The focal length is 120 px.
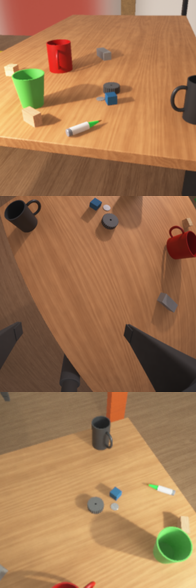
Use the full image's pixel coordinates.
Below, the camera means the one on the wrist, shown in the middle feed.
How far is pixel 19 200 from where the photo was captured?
19.0 centimetres

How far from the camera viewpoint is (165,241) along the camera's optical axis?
0.388 meters

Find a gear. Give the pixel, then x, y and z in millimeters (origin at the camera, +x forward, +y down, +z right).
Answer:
(109,221), at (322, -224, 46)

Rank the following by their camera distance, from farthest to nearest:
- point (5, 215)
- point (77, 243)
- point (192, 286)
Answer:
point (192, 286) → point (77, 243) → point (5, 215)

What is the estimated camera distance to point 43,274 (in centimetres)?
33.2

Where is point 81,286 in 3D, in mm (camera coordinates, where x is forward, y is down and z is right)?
(358, -23, -49)

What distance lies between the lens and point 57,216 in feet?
1.021

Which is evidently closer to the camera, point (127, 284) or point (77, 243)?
point (77, 243)

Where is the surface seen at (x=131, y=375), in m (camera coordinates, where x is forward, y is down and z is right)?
(0.459, 0.384, 0.181)

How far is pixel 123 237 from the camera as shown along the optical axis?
1.175 feet

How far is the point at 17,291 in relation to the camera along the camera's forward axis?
3.764 feet

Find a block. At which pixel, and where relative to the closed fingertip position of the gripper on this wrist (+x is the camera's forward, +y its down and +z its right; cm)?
(167, 302), offset (28.3, -0.4, 27.7)

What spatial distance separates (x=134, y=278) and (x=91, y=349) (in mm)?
289

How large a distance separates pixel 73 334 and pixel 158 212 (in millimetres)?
584

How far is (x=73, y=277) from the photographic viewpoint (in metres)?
0.350

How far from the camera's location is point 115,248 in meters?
0.359

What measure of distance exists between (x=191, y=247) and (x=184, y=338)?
43.9 cm

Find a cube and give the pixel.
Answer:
[95, 204]

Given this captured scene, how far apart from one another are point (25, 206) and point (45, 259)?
0.174 metres

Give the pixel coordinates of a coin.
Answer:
(106,207)

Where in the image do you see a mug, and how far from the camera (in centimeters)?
(25,218), 22.6 centimeters
